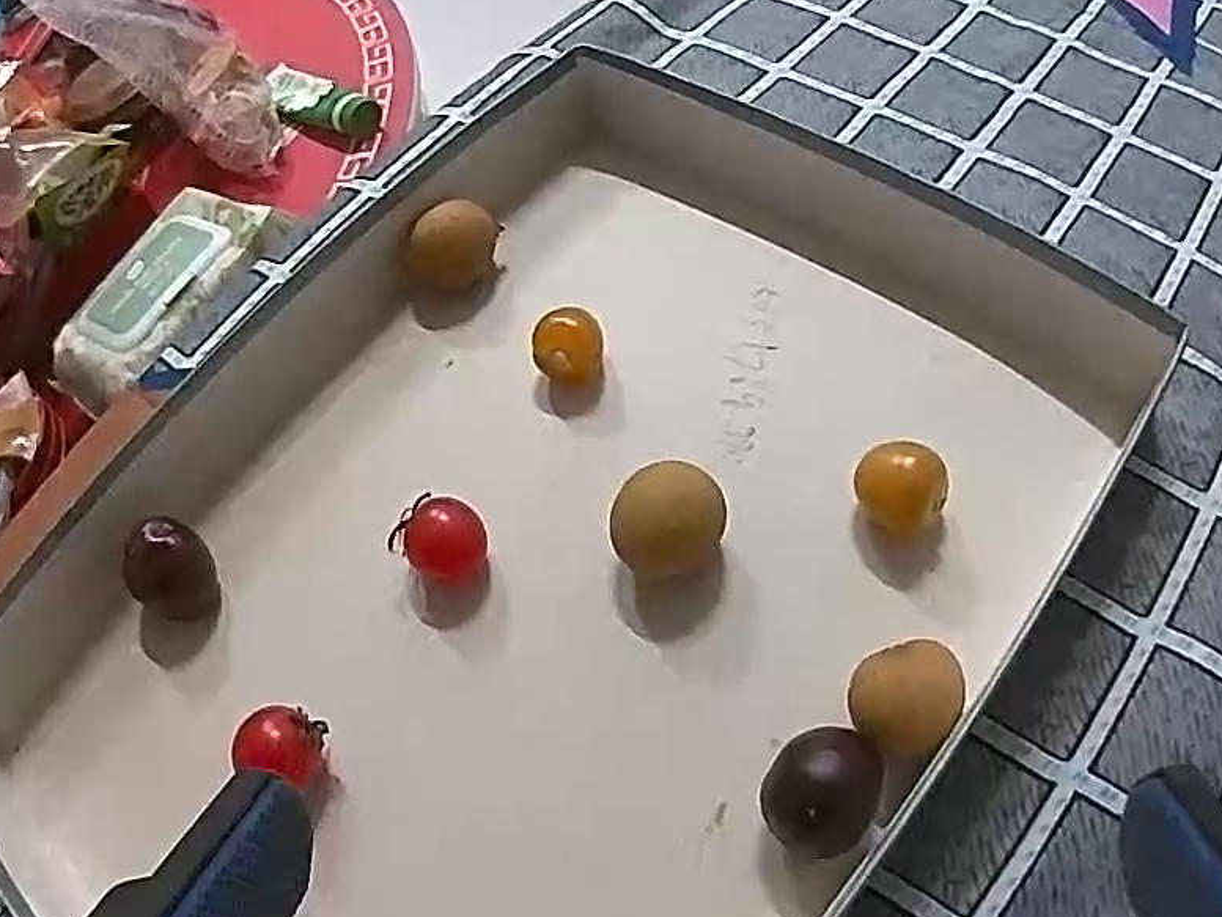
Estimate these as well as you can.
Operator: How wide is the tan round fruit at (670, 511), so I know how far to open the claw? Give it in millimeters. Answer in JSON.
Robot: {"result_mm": 26}
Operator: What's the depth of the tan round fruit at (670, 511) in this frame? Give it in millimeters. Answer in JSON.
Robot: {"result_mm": 215}
